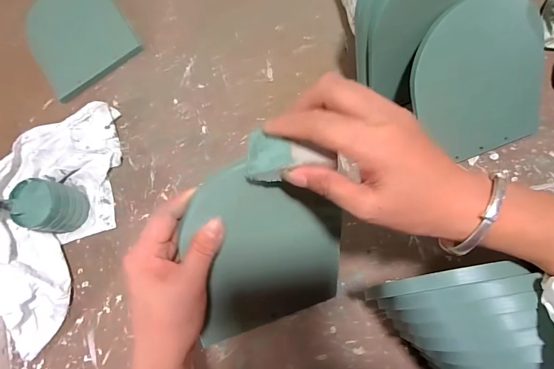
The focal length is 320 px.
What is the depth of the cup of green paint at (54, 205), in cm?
44.2
